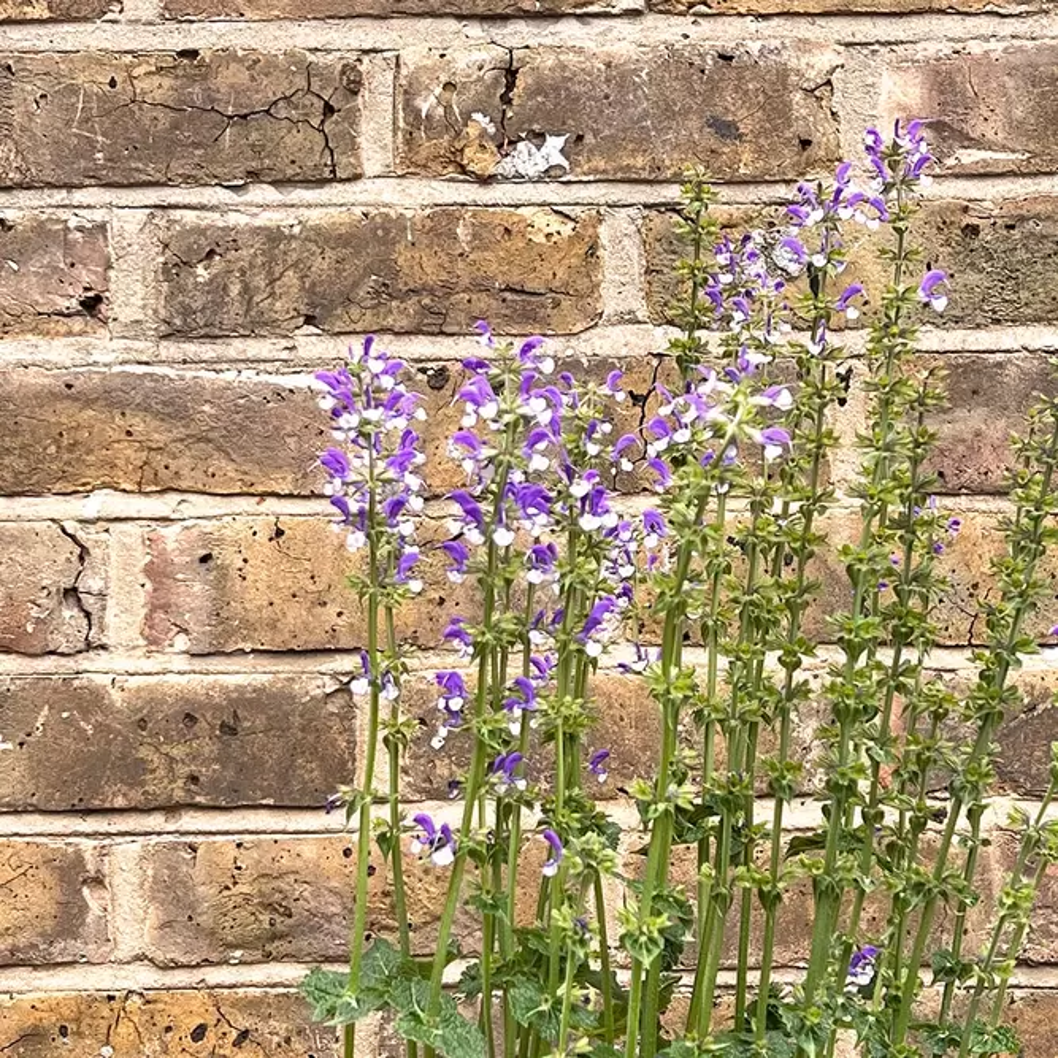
Depth estimate for the cracked brick @ x=381, y=272, please. Report lengths in centimeters. Answer: about 109.4 cm
For this image, determine the depth of the red brick @ x=622, y=110. Report lengths in centimeters. Answer: about 109.5 cm
Is the surface at x=208, y=897 less than 50 cm out from the lens? Answer: no
From this vantage point, how far off is the surface at x=162, y=462 (centimeters)? Answer: about 109.5 cm
What depth would a depth sensor at the camera report for the surface at x=398, y=27 (centimeters)? Answer: about 109.2 cm
What is the direct line distance between the cracked brick @ x=381, y=272 and the red brick @ x=622, y=110 (centimeters)? Answer: about 14.3 cm
